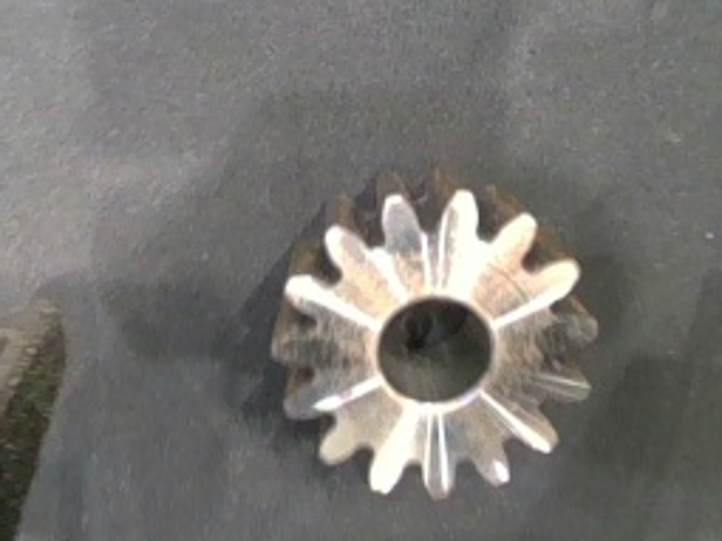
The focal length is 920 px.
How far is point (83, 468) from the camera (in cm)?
15.6
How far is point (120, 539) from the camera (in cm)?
16.0
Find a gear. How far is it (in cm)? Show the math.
Location: (437, 324)
Opposite edges: (332, 463), (534, 219)
Size in pixels = √((534 − 332)² + (463 − 219)²) = 317 px
Actual size ≈ 4.1 cm
Distance from the camera = focal length × actual size ÷ size in pixels = 920 × 4.1 ÷ 317 = 11.9 cm
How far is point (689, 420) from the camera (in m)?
0.150
